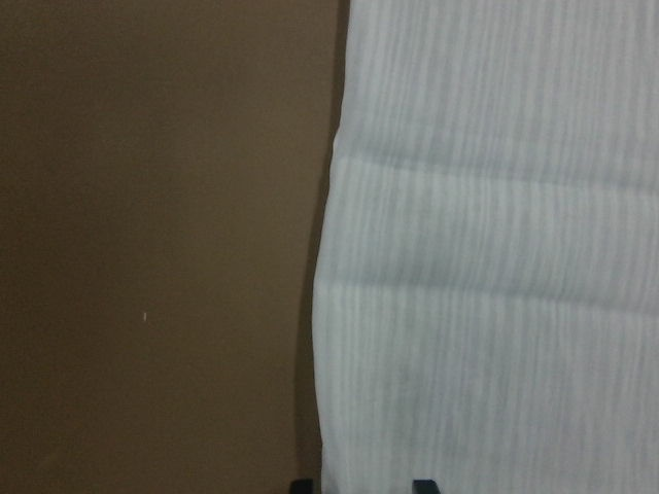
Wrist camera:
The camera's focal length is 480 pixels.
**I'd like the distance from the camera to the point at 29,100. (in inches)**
6.6

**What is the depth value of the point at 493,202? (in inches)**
6.5

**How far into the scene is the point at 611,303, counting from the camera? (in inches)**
6.4

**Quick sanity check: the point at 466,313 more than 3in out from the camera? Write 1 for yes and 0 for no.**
1

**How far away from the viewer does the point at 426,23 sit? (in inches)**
6.7

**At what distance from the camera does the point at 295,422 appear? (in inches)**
6.3

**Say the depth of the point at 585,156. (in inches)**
6.6

